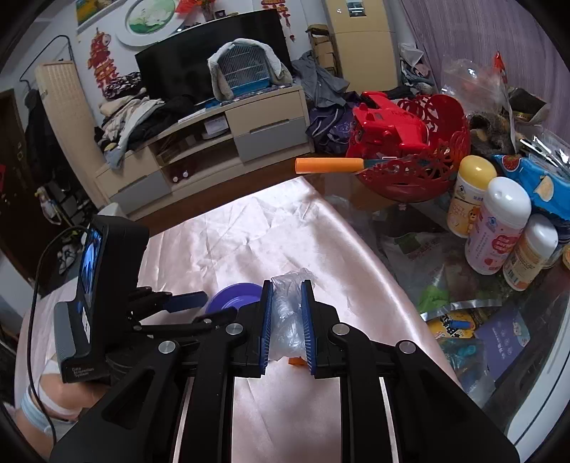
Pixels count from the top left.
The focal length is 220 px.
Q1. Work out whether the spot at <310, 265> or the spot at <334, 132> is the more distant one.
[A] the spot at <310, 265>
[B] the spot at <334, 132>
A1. [B]

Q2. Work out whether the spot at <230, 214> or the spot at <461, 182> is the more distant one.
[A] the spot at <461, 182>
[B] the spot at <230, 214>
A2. [B]

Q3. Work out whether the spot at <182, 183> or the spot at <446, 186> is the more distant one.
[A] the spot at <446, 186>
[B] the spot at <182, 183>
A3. [B]

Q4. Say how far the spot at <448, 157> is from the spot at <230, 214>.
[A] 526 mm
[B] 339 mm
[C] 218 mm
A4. [B]

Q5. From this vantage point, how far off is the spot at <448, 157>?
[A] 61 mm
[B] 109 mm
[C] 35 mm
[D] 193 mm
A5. [D]

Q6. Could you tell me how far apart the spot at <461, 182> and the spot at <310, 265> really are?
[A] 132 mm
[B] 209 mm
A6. [B]

